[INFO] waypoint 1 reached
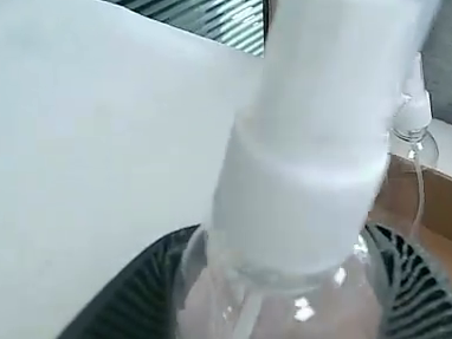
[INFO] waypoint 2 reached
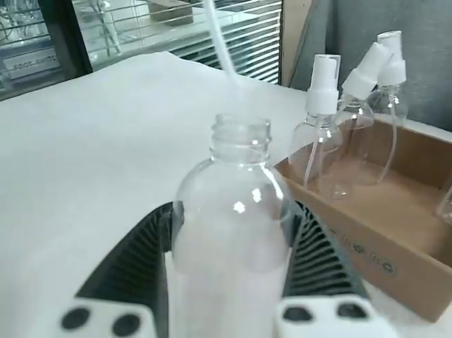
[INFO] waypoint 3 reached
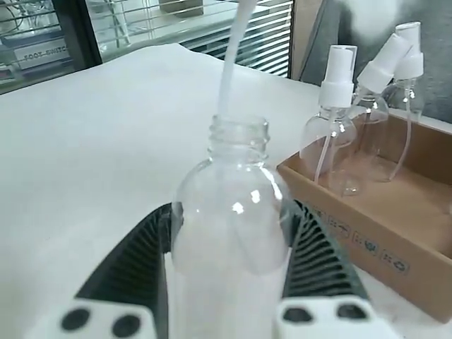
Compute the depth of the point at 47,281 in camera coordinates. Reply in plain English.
From where the picture was taken, the point at 47,281 is about 25.8 centimeters away.
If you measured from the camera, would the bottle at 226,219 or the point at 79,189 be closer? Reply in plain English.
Checking the bottle at 226,219 against the point at 79,189, the one with less depth is the bottle at 226,219.
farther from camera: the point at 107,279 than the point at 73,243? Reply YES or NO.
NO
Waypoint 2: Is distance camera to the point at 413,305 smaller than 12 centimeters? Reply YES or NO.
NO
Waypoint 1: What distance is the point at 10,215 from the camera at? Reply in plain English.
From where the picture was taken, the point at 10,215 is about 41.4 centimeters away.
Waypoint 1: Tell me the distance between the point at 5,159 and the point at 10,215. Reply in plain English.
The distance separating the point at 5,159 and the point at 10,215 is roughly 6.5 centimeters.
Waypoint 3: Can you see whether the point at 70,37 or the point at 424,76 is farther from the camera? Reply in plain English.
Seen from the camera, of the point at 70,37 and the point at 424,76 the further one is the point at 70,37.
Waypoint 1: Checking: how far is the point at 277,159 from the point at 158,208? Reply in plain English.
Taking depth into account, the point at 277,159 and the point at 158,208 are 32.8 centimeters apart.
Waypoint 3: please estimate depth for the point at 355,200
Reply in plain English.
Measured from the camera, the point at 355,200 is 32.6 centimeters away.
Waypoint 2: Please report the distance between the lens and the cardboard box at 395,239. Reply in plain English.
The distance from the camera to the cardboard box at 395,239 is 21.2 centimeters.
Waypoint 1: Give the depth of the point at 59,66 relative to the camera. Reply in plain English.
The distance from the camera to the point at 59,66 comes out to 56.0 centimeters.
